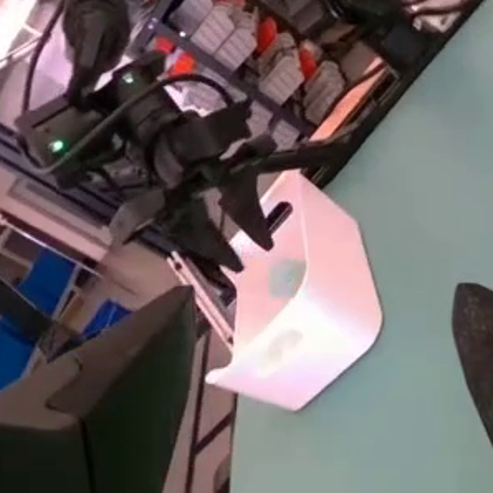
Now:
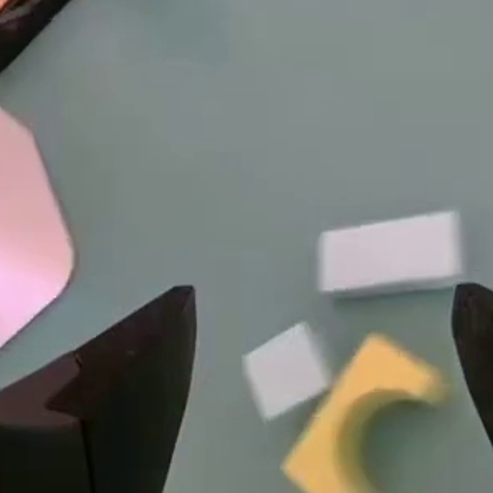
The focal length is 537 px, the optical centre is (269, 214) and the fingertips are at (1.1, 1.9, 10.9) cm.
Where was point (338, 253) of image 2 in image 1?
out of view
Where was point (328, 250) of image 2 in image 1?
out of view
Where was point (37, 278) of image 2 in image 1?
[352, 334]
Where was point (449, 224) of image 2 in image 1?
out of view
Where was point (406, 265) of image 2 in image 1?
out of view
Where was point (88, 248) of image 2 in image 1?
[394, 315]
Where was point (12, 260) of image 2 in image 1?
[333, 316]
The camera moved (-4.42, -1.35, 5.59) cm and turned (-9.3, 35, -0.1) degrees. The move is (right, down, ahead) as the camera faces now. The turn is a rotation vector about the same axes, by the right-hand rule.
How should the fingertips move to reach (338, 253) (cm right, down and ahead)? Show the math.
Same point in image 1: out of view, so can't triangulate
Depth ~ 24.1 cm
Right of the camera = (x - centre x) * depth / focal length = (338 - 269) * 24.1 / 537 = 3.1 cm
Down from the camera = (y - centre y) * depth / focal length = (253 - 214) * 24.1 / 537 = 1.8 cm
From the fingertips = (right, down, depth) - fingertips = (3.1, 1.8, 24.1) - (1.1, 1.9, 10.9) = (2.0, -0.1, 13.2) cm
Between the fingers? no
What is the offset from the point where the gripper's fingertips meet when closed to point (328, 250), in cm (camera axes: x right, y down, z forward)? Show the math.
Same point in image 1: out of view, so can't triangulate
Depth ~ 24.4 cm
Right of the camera = (x - centre x) * depth / focal length = (328 - 269) * 24.4 / 537 = 2.7 cm
Down from the camera = (y - centre y) * depth / focal length = (250 - 214) * 24.4 / 537 = 1.6 cm
From the fingertips = (right, down, depth) - fingertips = (2.7, 1.6, 24.4) - (1.1, 1.9, 10.9) = (1.6, -0.3, 13.5) cm
Between the fingers? no
